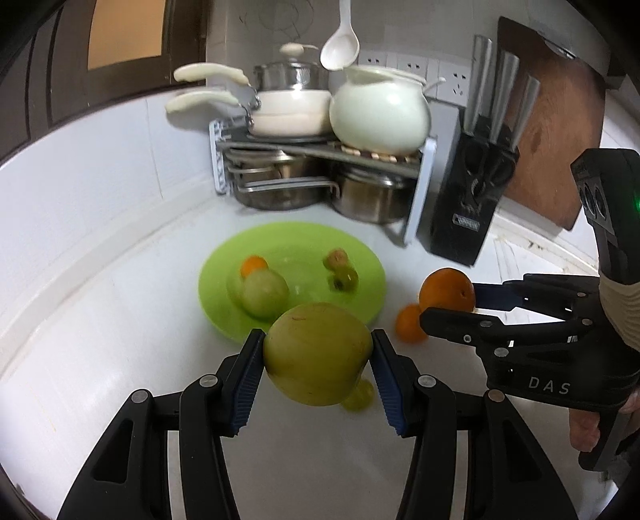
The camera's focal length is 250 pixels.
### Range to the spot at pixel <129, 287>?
I'd say 276 millimetres.

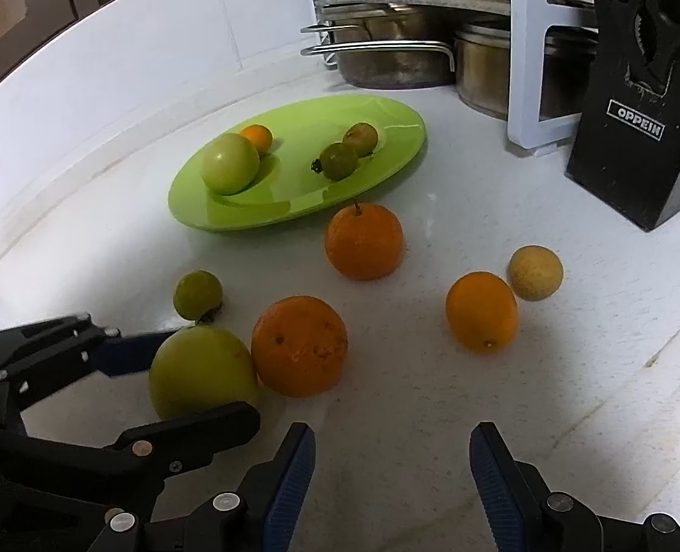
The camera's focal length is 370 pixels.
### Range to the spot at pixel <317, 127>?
I'd say 355 millimetres.

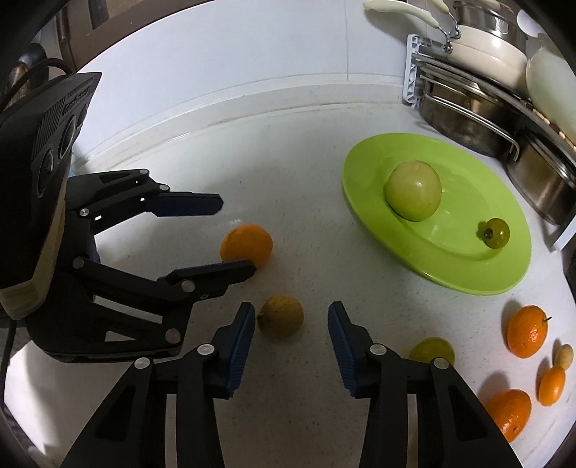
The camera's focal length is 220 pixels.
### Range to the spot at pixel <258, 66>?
I'd say 290 millimetres.

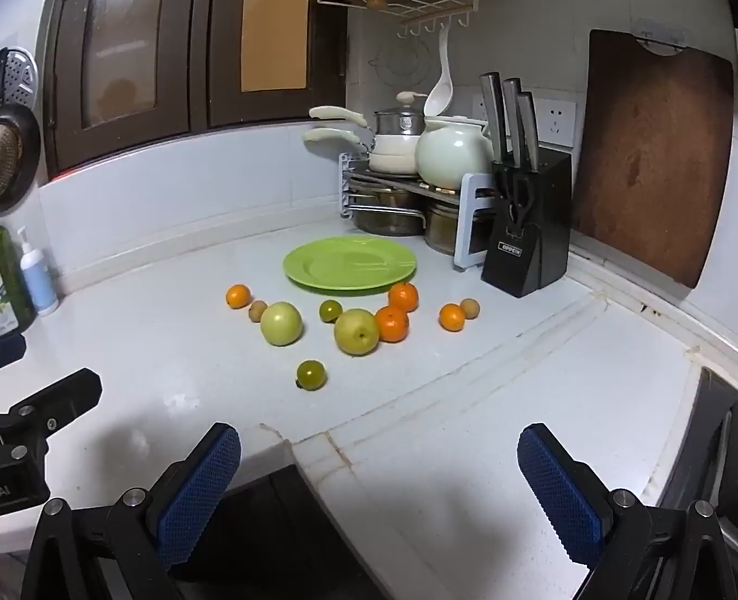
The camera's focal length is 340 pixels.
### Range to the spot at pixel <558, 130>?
I'd say 506 millimetres.

